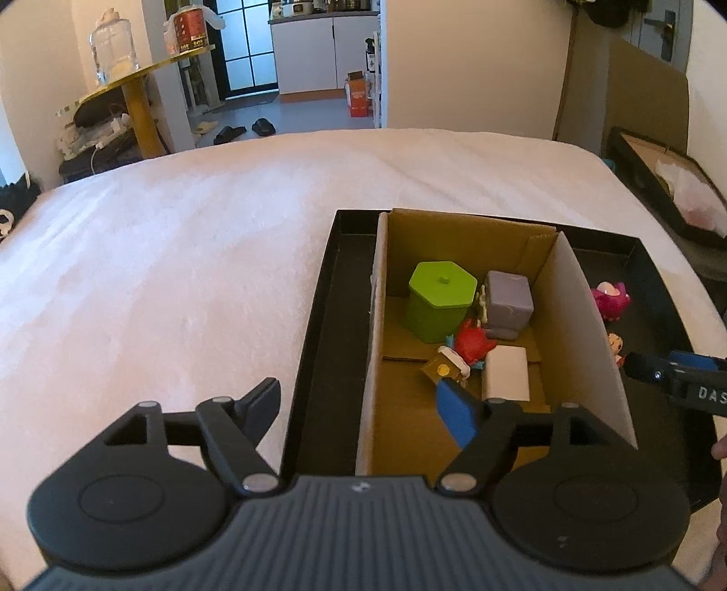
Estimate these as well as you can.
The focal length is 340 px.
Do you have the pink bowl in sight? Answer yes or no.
no

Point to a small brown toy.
<444, 368>

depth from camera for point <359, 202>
18.5 inches

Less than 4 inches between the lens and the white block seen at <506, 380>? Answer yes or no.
no

